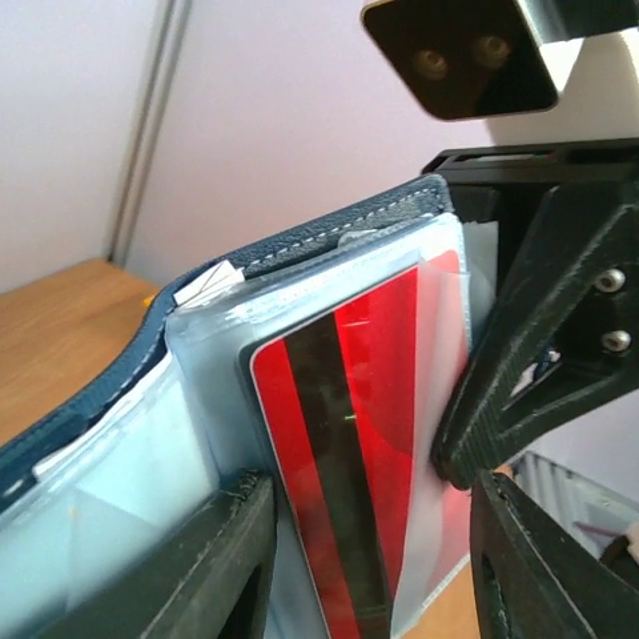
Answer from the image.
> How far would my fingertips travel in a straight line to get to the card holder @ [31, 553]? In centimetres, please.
5.3 centimetres
